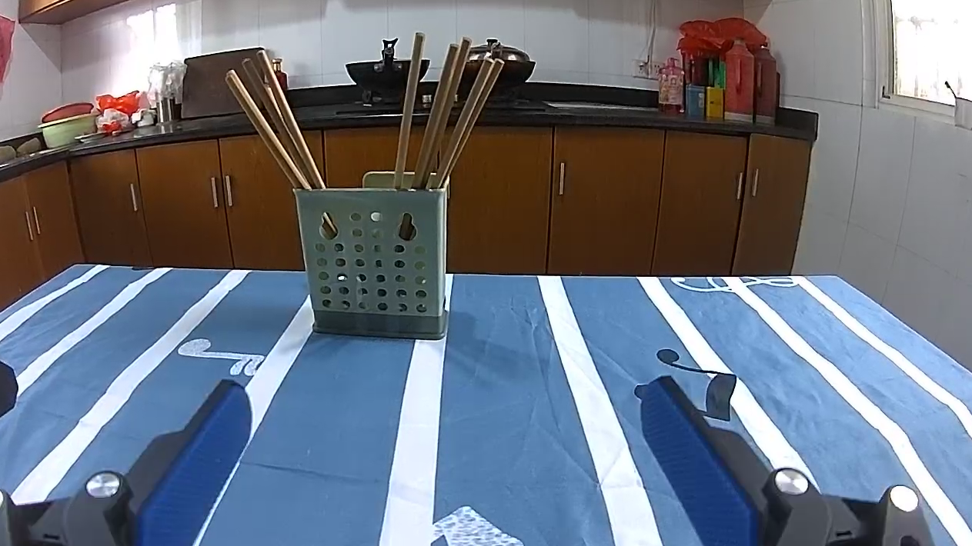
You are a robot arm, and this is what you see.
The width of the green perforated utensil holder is 12.9 centimeters.
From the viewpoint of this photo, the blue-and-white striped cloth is 22.1 centimeters away.
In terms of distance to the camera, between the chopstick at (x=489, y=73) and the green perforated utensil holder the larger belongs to the green perforated utensil holder.
